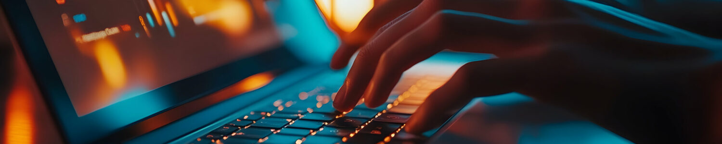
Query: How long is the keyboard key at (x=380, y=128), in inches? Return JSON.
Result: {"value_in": 0.6}
